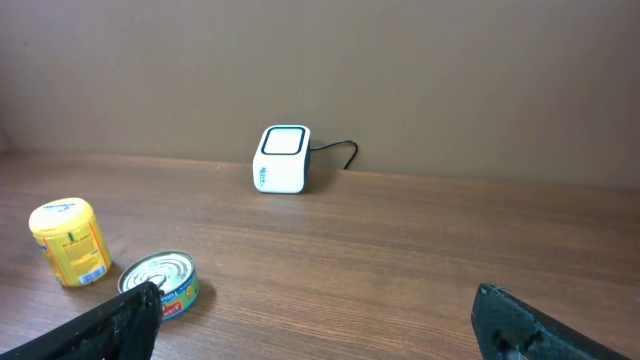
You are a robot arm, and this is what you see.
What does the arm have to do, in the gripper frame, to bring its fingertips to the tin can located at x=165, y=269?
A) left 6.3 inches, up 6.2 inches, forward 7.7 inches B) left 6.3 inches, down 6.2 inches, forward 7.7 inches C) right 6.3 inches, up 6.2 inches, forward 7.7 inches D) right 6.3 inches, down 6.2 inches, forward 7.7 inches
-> B) left 6.3 inches, down 6.2 inches, forward 7.7 inches
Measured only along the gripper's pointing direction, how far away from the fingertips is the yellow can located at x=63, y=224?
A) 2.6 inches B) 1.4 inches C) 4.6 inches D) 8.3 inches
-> D) 8.3 inches
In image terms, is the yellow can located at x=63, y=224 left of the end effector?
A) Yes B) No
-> A) Yes
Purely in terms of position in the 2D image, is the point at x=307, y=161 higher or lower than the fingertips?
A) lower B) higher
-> B) higher
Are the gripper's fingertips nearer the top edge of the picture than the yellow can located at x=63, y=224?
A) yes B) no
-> B) no
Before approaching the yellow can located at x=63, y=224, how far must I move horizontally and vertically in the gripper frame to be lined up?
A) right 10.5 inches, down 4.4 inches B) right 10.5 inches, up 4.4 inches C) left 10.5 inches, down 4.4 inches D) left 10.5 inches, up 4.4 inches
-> C) left 10.5 inches, down 4.4 inches
